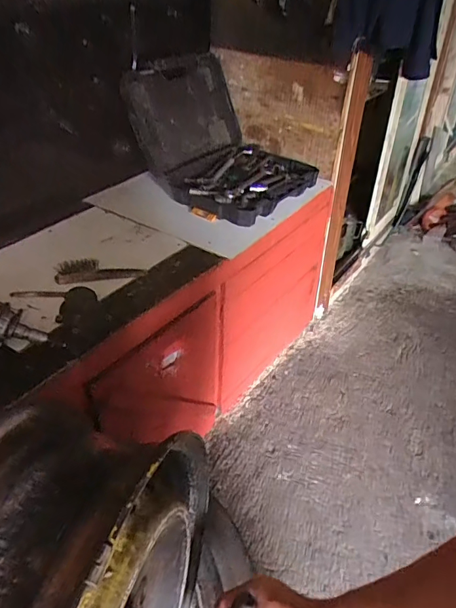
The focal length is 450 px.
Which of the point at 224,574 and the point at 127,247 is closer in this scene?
the point at 224,574

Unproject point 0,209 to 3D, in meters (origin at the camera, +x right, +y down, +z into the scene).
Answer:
(-0.604, -0.251, 1.203)

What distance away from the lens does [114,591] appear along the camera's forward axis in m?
0.312

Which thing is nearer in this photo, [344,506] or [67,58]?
[67,58]

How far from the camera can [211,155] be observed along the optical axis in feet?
4.928

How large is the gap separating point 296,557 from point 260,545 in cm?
10.2

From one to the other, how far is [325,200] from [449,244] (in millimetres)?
1204

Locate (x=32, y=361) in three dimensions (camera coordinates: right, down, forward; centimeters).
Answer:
(-38.3, 11.4, 88.8)

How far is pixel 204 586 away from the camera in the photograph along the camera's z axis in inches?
23.80

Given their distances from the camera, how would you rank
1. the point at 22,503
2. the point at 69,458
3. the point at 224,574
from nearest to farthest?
the point at 22,503 → the point at 69,458 → the point at 224,574

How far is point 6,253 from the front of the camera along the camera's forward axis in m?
1.230

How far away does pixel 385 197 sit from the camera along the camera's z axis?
230.5cm

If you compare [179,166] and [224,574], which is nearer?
[224,574]

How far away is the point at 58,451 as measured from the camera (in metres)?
0.370

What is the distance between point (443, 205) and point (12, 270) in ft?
7.341

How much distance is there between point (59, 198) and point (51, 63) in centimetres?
33.8

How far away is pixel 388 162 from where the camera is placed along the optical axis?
6.867 feet

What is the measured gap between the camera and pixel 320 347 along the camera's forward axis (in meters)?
1.838

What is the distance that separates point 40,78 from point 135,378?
0.797 metres

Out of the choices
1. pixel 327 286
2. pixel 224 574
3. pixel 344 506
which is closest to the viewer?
pixel 224 574

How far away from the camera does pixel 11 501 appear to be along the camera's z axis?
32.8cm

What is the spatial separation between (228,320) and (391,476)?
72.2cm

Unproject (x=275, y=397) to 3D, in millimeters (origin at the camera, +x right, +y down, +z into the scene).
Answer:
(173, 341, 1656)
